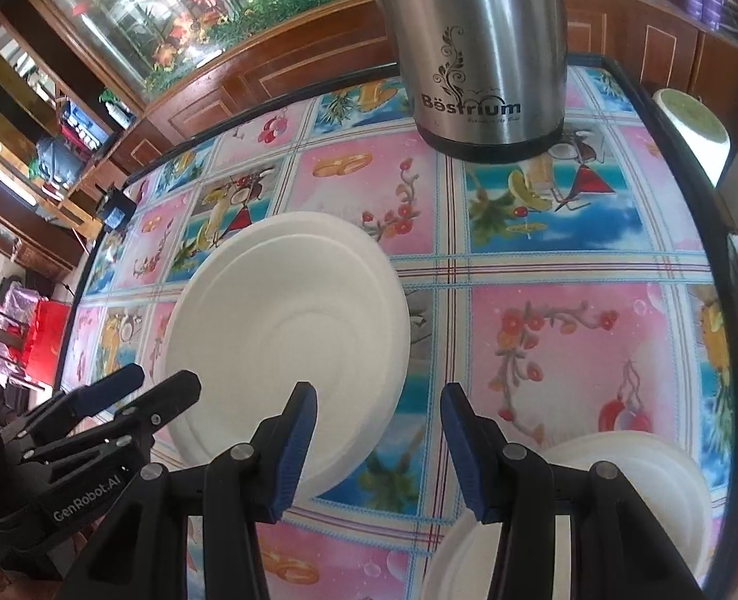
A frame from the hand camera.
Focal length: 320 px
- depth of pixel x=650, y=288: 135 millimeters.
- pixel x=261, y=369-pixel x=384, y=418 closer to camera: Pixel x=384, y=418.
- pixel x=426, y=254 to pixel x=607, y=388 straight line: 132 millimeters.
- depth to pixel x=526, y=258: 172 millimeters.
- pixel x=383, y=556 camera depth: 132 millimeters.
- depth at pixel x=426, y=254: 195 millimeters.
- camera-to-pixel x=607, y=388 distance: 128 millimeters.
